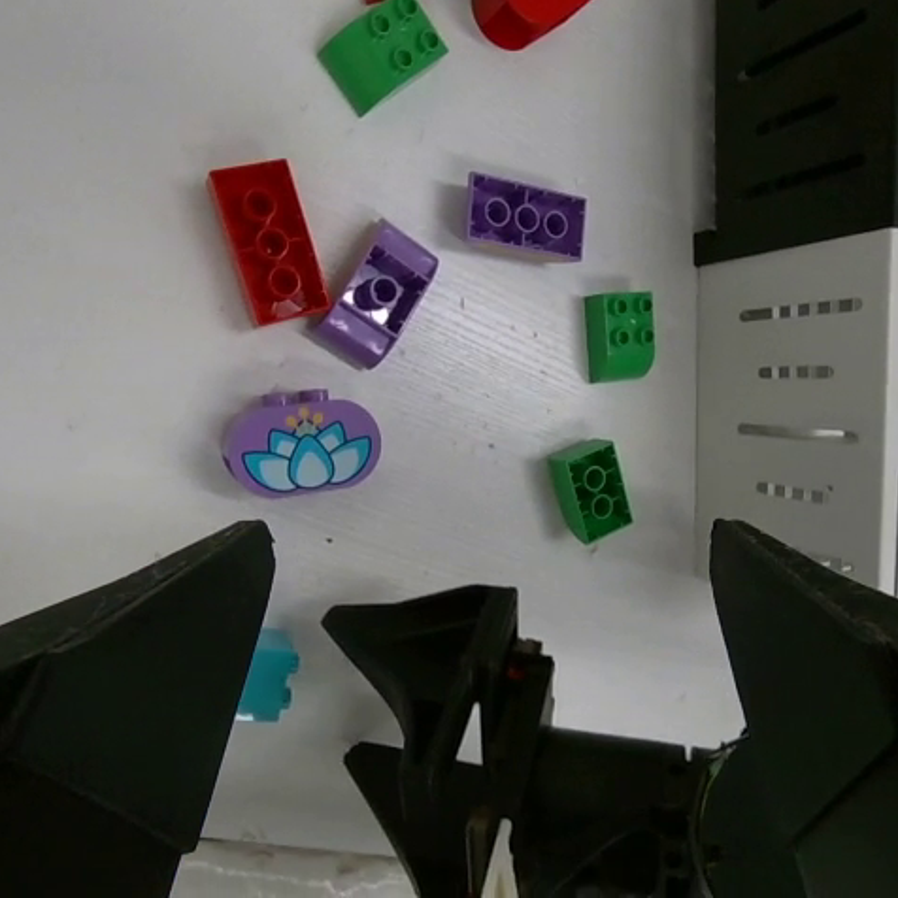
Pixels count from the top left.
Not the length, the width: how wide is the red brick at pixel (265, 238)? 0.032 m
